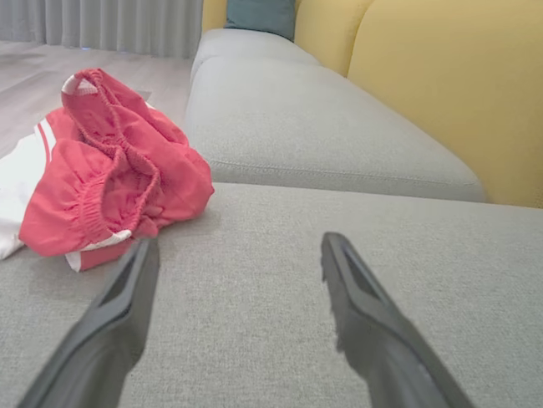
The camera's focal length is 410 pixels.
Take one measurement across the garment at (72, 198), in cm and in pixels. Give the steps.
Real span ≈ 19.2 cm
Edge pixels: (2, 259), (166, 118)
Span in pixels = sqrt((166 - 2)^2 + (259 - 118)^2) = 216 px
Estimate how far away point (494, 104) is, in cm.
78.2
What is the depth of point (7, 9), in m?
3.36
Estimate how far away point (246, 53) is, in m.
1.64
